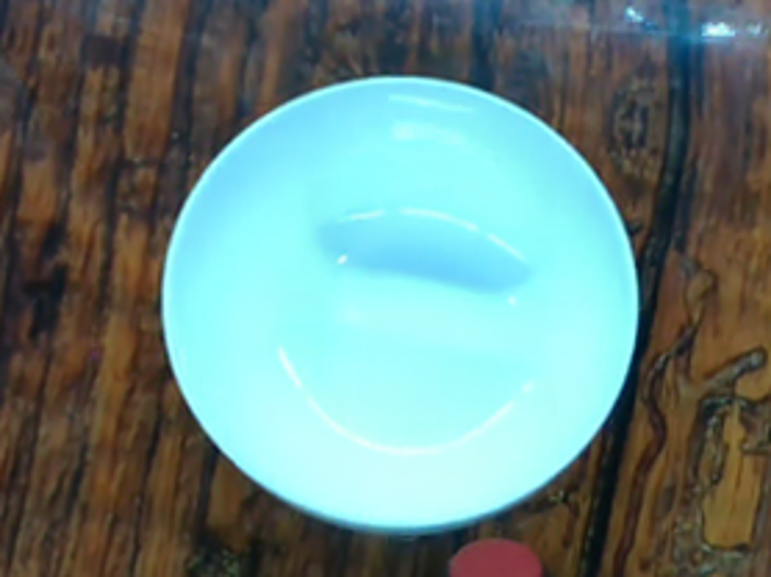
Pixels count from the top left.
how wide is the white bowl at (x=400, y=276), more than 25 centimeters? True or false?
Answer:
false
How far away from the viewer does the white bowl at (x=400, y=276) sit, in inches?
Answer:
18.6 inches
